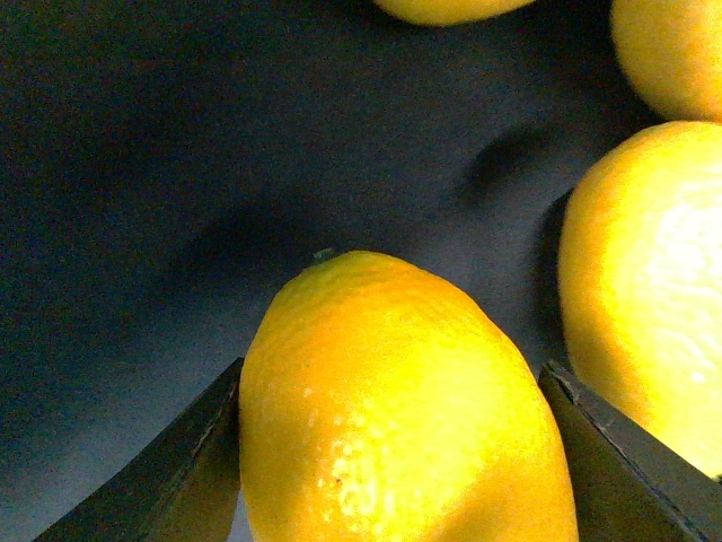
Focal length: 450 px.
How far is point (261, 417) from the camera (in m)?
0.075
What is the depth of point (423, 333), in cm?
7.3
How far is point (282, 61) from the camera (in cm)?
13.7
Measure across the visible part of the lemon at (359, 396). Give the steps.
Actual size ≈ 5.3 cm
Endpoints: (240, 396), (542, 396)
Size in pixels = 542 − 240 = 302 px
